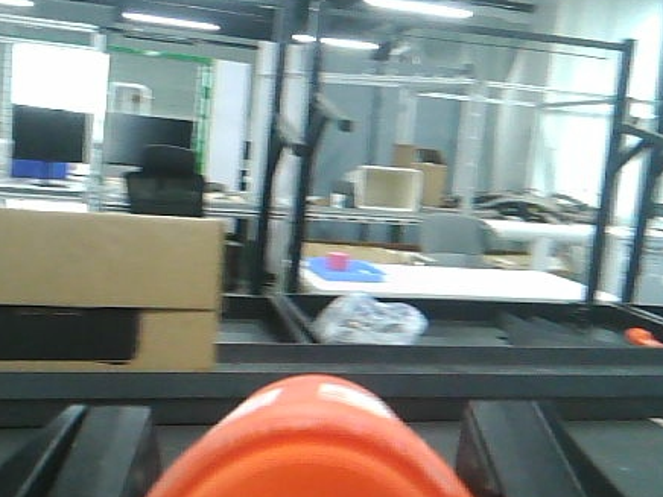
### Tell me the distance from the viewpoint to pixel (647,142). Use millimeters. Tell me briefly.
Roughly 2309 millimeters.

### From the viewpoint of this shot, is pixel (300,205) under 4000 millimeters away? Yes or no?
Yes

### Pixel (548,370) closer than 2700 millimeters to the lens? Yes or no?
Yes

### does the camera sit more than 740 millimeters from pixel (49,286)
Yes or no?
Yes

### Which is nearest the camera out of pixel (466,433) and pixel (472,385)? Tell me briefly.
pixel (466,433)

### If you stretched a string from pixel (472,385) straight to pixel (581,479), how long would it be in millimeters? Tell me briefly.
Straight line: 1063 millimeters.

